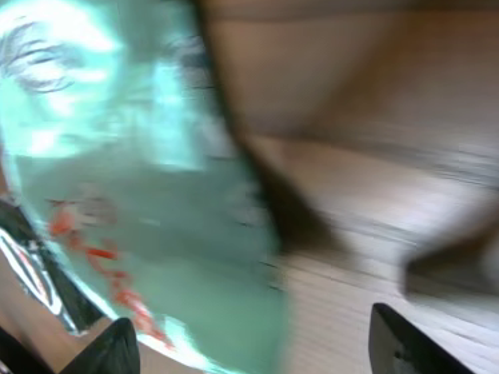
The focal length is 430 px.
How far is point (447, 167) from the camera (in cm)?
7.7
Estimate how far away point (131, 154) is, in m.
0.089
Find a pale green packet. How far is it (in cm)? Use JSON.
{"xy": [128, 176], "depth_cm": 9.1}
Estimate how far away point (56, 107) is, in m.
0.083
